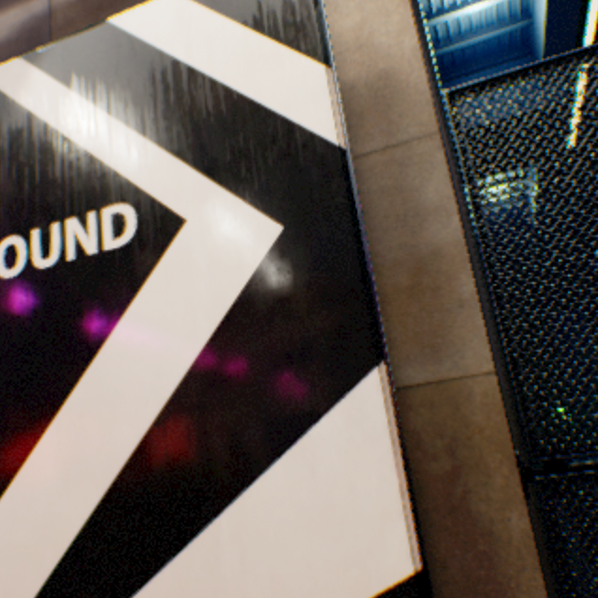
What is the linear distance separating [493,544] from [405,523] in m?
0.94

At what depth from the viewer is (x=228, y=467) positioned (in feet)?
9.64

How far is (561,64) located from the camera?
3771 millimetres

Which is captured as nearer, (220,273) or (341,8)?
(220,273)

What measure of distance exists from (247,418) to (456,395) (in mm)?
1261

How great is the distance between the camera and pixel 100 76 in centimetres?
371

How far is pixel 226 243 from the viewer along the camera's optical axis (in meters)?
3.17

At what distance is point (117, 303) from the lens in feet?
11.0

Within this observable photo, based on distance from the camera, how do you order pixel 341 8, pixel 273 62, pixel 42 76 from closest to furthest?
pixel 273 62 → pixel 42 76 → pixel 341 8

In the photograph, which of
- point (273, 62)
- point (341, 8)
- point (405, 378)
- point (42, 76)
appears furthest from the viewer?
point (341, 8)

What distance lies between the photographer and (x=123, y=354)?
10.7 ft

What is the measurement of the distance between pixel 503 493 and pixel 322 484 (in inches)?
45.0

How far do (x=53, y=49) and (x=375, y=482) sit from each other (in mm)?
3368

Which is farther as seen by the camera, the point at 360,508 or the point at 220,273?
the point at 220,273

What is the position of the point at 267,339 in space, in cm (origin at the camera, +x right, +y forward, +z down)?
(-16, 299, 20)

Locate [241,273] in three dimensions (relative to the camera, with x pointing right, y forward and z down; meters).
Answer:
(-0.30, 3.11, -0.14)

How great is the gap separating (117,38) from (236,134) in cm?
117

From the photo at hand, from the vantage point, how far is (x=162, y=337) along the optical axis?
320cm

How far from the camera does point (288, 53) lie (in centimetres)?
326

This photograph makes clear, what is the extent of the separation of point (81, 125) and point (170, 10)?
0.89 metres

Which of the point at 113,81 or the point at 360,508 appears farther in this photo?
the point at 113,81

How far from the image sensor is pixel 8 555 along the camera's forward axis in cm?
327

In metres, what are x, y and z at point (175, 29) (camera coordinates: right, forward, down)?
(-0.75, 3.57, -1.64)
